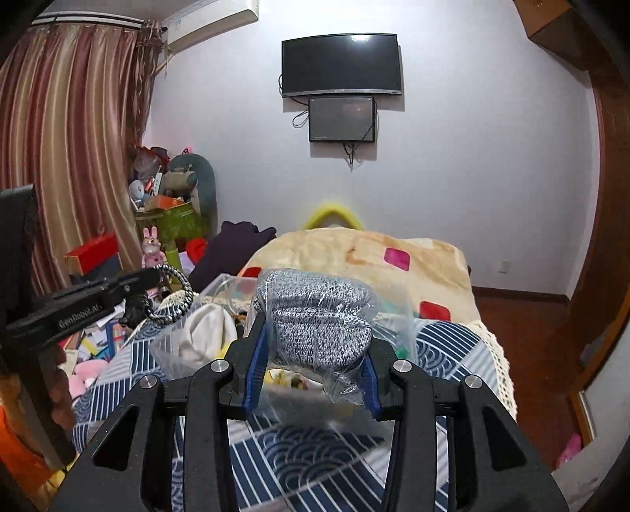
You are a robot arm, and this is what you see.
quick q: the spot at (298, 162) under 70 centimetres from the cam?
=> no
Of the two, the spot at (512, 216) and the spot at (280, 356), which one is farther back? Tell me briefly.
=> Probably the spot at (512, 216).
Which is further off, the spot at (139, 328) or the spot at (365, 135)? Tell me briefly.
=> The more distant is the spot at (365, 135).
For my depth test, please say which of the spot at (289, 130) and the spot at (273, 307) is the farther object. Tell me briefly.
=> It would be the spot at (289, 130).
